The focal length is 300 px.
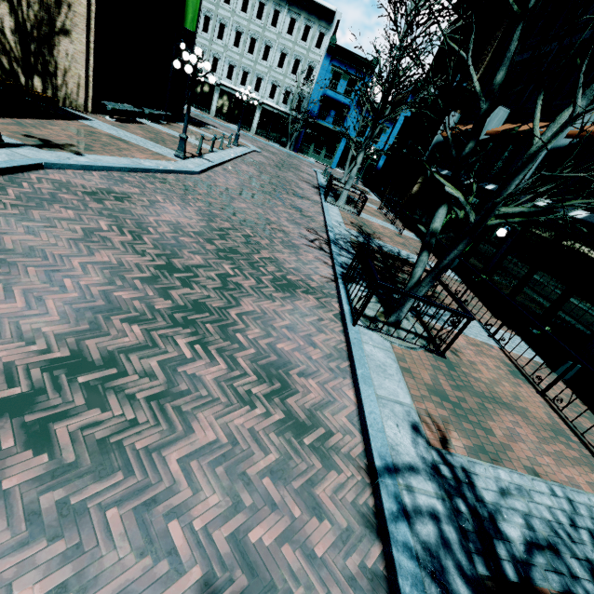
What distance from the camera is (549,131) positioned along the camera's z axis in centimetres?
425

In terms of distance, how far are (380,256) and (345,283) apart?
4.24 meters

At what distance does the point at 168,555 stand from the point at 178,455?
743 millimetres

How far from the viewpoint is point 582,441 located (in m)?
5.39

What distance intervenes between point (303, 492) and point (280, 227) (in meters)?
7.99

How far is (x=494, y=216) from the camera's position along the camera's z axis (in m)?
5.36

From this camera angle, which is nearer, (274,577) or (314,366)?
(274,577)

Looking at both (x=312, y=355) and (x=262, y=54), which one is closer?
(x=312, y=355)

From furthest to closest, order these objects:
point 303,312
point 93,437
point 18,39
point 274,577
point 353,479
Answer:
point 18,39 → point 303,312 → point 353,479 → point 93,437 → point 274,577

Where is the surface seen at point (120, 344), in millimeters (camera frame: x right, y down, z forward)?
(-2121, 577, 3582)

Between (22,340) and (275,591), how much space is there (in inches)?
134

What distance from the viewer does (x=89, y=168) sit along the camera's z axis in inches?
304

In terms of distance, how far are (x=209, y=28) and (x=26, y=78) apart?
89.6 ft

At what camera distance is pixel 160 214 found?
711 cm

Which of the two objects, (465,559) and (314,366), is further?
(314,366)

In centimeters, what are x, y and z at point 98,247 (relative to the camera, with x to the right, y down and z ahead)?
(-338, -85, 507)

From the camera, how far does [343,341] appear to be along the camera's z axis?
5457 mm

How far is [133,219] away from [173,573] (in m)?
6.21

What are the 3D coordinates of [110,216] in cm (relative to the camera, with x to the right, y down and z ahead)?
(-384, -166, 613)

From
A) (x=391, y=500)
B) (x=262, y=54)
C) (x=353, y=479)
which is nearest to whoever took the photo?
(x=391, y=500)

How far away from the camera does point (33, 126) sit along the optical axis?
28.6 ft

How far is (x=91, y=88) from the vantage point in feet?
40.7

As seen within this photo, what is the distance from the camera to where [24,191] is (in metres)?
5.71
